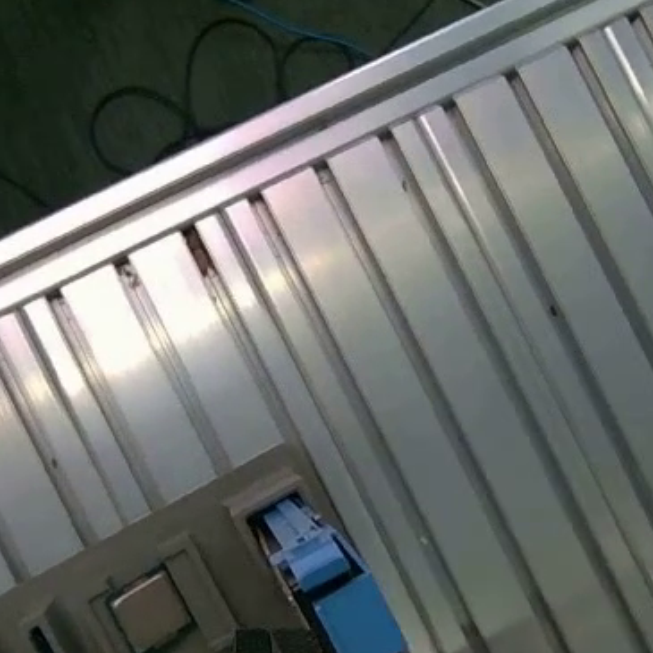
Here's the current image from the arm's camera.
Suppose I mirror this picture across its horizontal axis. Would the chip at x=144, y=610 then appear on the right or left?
Left.
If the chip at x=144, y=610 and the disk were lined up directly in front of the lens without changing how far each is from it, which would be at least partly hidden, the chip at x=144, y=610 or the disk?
The chip.
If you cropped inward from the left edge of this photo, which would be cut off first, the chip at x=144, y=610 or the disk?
The chip.
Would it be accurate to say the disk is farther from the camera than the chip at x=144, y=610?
No.
